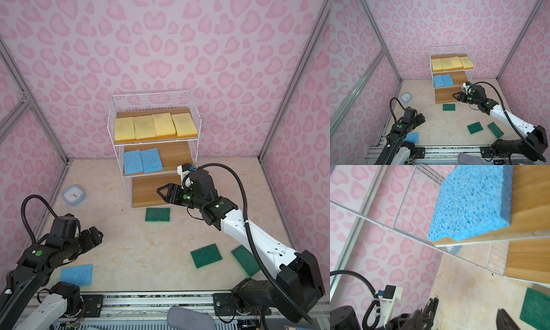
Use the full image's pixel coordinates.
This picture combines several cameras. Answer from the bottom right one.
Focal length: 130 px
<question>I need to know which of the point at x=497, y=318 and the blue sponges at x=473, y=190 is farther from the camera.</question>
<answer>blue sponges at x=473, y=190</answer>
<question>Give me the depth of the point at x=546, y=271. I need it in m. A rough figure will do. Digits only.</question>
<answer>0.26</answer>
<question>I want to know how far the point at x=341, y=223 is from the camera. I need it in m. A rough figure will do. Digits only.</question>
<answer>0.60</answer>
<question>State how much farther from the camera the point at x=493, y=208 is than the point at x=505, y=316. I need it in m. A rough figure will do. Digits only.</question>
<answer>0.03</answer>
<question>What distance separates the point at x=426, y=306 from the camera in m? A rough figure will do. Digits only.</question>
<answer>0.61</answer>
<question>need distance the point at x=341, y=223 to the blue sponges at x=473, y=190
I need it in m. A rough figure will do. Digits only.</question>
<answer>0.62</answer>
